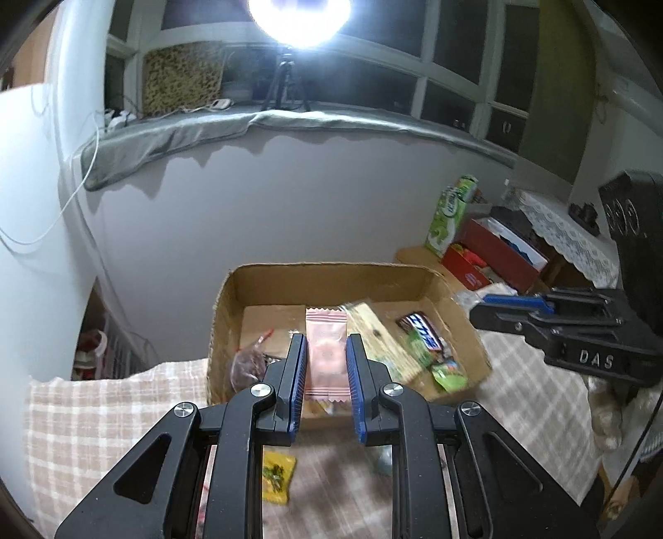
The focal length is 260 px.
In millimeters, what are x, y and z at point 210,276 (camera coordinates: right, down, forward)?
(-315, 2, 642)

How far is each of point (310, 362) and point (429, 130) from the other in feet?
2.798

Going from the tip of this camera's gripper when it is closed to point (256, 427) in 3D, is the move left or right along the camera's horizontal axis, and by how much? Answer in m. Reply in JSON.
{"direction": "left", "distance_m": 0.020}

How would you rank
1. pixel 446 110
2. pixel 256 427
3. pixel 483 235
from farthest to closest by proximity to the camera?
1. pixel 446 110
2. pixel 483 235
3. pixel 256 427

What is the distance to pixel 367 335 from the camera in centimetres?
24.8

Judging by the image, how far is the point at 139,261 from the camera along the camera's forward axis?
52.1cm

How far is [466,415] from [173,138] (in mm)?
585

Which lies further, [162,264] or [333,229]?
[333,229]

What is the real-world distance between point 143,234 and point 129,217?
0.055 meters

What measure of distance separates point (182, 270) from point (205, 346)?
0.330 metres

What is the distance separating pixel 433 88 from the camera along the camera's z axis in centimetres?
124.9

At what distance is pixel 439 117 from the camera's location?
1425 mm

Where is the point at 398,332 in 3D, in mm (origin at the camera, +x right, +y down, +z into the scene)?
(89, 70, 300)

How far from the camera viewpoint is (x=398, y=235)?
852mm

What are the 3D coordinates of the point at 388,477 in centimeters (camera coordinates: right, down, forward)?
(5.7, 18.3, 17.4)

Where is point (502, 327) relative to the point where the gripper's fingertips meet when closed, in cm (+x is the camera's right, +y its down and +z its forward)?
(11.1, -0.2, 0.0)

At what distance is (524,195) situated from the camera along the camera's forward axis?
35.87 inches

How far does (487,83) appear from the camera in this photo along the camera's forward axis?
51.19 inches

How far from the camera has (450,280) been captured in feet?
2.653

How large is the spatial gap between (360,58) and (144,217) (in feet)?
4.314

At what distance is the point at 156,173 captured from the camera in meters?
0.424

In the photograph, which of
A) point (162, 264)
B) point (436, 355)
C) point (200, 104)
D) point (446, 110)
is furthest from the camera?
point (446, 110)

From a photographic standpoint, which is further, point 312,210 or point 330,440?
point 312,210

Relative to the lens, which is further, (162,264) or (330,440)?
(162,264)

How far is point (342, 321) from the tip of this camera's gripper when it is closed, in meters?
0.014

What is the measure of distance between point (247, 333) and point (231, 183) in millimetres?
386

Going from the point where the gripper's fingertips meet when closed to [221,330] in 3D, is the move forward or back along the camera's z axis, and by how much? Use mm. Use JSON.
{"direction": "forward", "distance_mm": 93}
